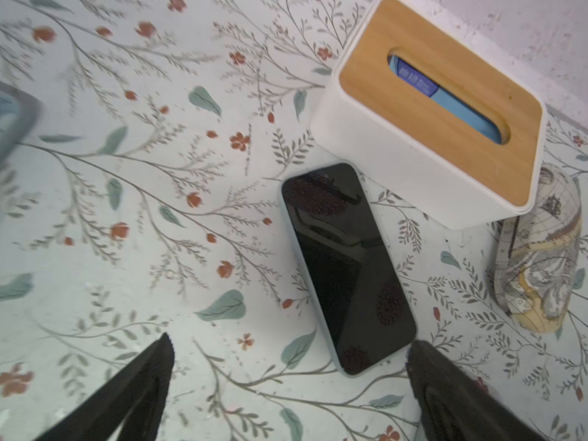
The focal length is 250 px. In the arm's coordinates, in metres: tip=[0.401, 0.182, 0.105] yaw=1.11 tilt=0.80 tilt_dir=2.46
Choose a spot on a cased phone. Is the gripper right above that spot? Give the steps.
Cased phone: at (348, 267)
Spot straight below the gripper: (265, 330)
Error right in the image ≈ 0.064 m
Error up in the image ≈ 0.043 m
Image right, in the arm's axes = (cos(yaw), sin(yaw)) = (cos(1.11), sin(1.11)) = (0.445, 0.896)
Image up, in the arm's axes = (-sin(yaw), cos(yaw)) = (-0.896, 0.445)
Move = error right × image right + error up × image up = 0.064 × (0.445, 0.896) + 0.043 × (-0.896, 0.445) = (-0.010, 0.076) m
New position = tip + move = (0.401, 0.182) + (-0.010, 0.076) = (0.391, 0.258) m
Distance to move = √((-0.010)² + 0.076²) = 0.077 m
Lined up (within 0.02 m)? 0.077 ≥ 0.02, so no
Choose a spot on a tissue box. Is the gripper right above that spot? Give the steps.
Tissue box: at (400, 179)
Spot straight below the gripper: (265, 330)
Error right in the image ≈ 0.111 m
Error up in the image ≈ 0.116 m
Image right, in the arm's axes = (cos(yaw), sin(yaw)) = (cos(1.11), sin(1.11)) = (0.445, 0.896)
Image up, in the arm's axes = (-sin(yaw), cos(yaw)) = (-0.896, 0.445)
Move = error right × image right + error up × image up = 0.111 × (0.445, 0.896) + 0.116 × (-0.896, 0.445) = (-0.055, 0.151) m
New position = tip + move = (0.401, 0.182) + (-0.055, 0.151) = (0.346, 0.333) m
Distance to move = √((-0.055)² + 0.151²) = 0.161 m
Lined up (within 0.02 m)? 0.161 ≥ 0.02, so no
